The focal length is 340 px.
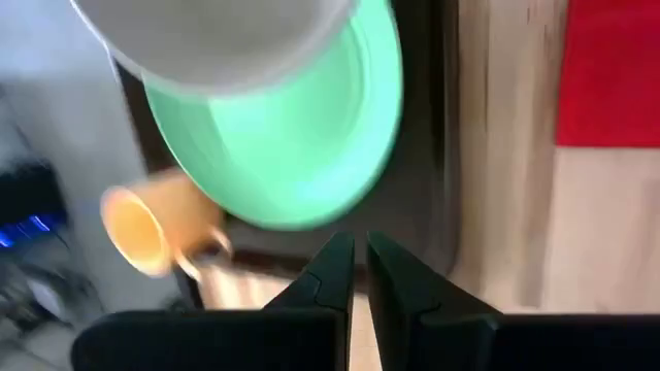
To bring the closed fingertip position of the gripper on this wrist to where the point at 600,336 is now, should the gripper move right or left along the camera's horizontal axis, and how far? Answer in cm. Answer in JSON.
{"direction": "right", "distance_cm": 1.8}

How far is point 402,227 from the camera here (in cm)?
29.6

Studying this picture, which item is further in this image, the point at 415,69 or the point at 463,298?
the point at 415,69

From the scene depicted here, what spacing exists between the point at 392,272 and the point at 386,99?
0.614 ft

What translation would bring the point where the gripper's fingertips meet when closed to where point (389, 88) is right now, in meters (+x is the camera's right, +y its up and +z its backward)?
(0.030, 0.090, -0.125)

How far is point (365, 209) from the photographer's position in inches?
12.10

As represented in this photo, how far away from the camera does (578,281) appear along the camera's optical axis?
9.84 inches

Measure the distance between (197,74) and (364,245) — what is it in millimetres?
112

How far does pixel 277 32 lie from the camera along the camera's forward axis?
0.531ft

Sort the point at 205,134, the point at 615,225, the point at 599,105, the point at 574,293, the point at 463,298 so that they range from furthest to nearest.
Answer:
the point at 205,134 > the point at 574,293 > the point at 615,225 > the point at 599,105 > the point at 463,298

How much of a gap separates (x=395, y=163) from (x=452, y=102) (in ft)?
0.227

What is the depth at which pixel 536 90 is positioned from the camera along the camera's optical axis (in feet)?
0.733

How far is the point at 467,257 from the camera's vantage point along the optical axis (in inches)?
11.11

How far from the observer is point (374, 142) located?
10.12 inches

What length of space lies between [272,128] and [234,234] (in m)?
0.149

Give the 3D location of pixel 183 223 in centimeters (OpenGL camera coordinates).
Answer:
(-14.4, -3.3, -32.2)

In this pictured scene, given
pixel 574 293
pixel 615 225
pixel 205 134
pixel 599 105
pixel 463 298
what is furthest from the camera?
pixel 205 134

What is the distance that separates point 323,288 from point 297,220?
23.2 cm

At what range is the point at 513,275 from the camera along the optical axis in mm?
270

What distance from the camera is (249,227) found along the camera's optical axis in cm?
38.0

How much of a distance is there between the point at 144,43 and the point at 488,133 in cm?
22.3

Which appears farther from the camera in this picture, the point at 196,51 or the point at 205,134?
the point at 205,134

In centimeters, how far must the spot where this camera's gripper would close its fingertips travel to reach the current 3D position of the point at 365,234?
20.9

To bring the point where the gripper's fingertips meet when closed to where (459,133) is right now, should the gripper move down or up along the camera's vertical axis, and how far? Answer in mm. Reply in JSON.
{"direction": "up", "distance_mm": 58}

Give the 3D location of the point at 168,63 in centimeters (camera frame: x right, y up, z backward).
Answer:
(-7.4, 5.7, -15.1)

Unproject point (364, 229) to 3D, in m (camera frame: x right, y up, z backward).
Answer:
(0.030, -0.038, -0.315)
